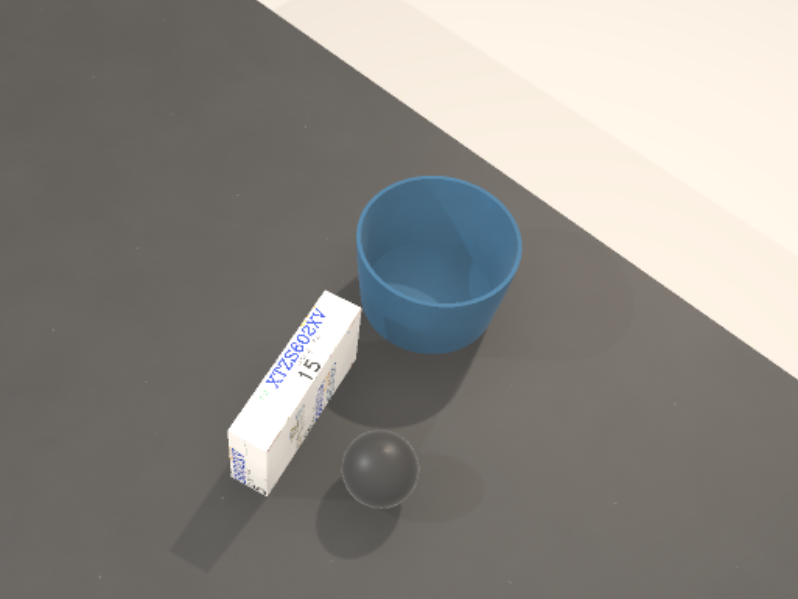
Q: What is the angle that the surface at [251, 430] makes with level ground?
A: ~1 deg
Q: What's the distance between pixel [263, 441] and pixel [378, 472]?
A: ~6.5 centimetres
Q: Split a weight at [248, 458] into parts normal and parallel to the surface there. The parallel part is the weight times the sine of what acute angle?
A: ~90 deg
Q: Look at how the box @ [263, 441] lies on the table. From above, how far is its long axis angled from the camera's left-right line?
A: ~63 deg
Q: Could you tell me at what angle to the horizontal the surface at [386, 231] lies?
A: ~83 deg
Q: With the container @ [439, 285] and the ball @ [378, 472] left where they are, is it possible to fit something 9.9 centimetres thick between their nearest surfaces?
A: No
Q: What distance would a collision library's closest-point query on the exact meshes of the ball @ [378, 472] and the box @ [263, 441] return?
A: ~2.9 centimetres
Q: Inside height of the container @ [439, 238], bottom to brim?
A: ~5.8 centimetres
